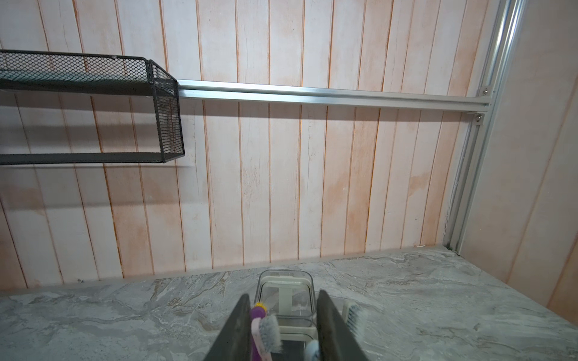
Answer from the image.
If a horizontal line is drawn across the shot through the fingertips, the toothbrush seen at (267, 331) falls below it.
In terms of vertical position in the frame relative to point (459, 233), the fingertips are further down.
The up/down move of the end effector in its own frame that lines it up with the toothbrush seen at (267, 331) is 4 centimeters down.
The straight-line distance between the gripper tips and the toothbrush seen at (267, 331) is 5 centimeters.
